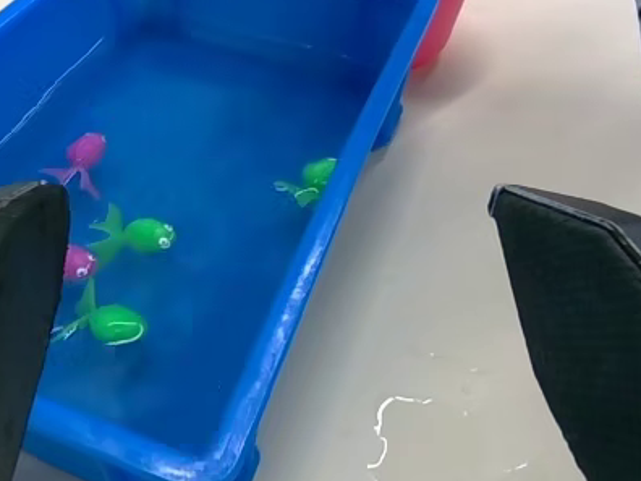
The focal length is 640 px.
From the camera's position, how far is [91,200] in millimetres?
296

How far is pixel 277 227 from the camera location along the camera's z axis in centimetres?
30.7

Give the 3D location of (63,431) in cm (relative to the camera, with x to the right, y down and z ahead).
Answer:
(-7.0, 5.2, 16.6)

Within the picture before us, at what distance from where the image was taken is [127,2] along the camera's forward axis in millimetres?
383

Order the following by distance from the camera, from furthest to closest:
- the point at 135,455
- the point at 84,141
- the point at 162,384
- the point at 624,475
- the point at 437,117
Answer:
the point at 437,117 > the point at 84,141 > the point at 162,384 > the point at 135,455 > the point at 624,475

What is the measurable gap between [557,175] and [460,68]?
0.360 ft

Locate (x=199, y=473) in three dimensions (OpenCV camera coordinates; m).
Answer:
(-0.032, 0.061, 0.166)

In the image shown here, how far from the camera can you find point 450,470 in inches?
10.25

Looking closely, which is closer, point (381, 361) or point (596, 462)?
point (596, 462)

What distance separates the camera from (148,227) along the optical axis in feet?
0.91

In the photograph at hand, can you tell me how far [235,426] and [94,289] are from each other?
121 mm

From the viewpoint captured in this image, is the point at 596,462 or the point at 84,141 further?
the point at 84,141

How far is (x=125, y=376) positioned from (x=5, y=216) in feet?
0.61

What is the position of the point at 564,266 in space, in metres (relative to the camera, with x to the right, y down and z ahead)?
(0.031, 0.003, 0.086)

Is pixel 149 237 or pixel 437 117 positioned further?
pixel 437 117

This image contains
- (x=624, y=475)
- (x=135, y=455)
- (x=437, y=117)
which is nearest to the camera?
(x=624, y=475)

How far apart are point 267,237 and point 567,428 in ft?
0.74

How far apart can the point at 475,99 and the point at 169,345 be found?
0.27m

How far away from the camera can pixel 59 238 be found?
0.09m

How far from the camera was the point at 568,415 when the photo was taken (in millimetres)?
85

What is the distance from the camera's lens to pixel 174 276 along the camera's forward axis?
277mm

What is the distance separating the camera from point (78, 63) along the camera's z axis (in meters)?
0.36

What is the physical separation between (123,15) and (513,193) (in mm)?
352
